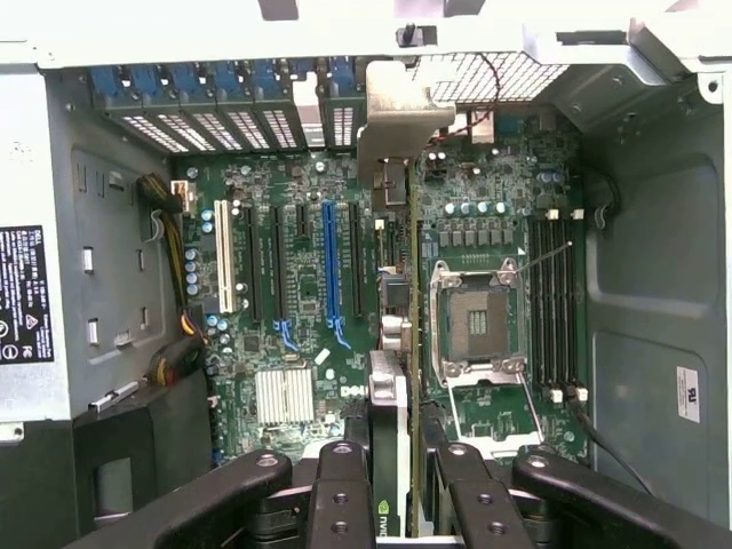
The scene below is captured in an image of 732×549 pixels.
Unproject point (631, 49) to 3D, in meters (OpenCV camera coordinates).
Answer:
(0.136, -0.118, 0.227)

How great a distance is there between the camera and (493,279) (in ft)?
1.19

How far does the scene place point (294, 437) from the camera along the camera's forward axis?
14.13 inches

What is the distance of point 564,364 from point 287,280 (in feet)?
0.77

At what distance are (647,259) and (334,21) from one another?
244 millimetres

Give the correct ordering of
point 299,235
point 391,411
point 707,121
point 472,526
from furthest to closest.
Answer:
point 299,235
point 707,121
point 391,411
point 472,526

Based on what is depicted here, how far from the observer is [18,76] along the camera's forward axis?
0.21 m

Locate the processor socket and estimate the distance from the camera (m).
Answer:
[475, 321], 0.363 m

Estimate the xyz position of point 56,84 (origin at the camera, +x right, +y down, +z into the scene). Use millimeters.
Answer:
(-149, -95, 215)

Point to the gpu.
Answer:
(395,379)

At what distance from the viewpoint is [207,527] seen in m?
0.08

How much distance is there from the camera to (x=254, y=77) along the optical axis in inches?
9.23

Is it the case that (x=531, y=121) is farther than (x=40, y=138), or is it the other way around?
(x=531, y=121)

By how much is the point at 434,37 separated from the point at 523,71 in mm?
90

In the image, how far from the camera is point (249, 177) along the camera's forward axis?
0.35m

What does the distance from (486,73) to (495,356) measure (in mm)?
210

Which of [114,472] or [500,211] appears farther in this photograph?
[500,211]

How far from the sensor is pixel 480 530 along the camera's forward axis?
0.07m

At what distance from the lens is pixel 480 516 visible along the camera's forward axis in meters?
0.08
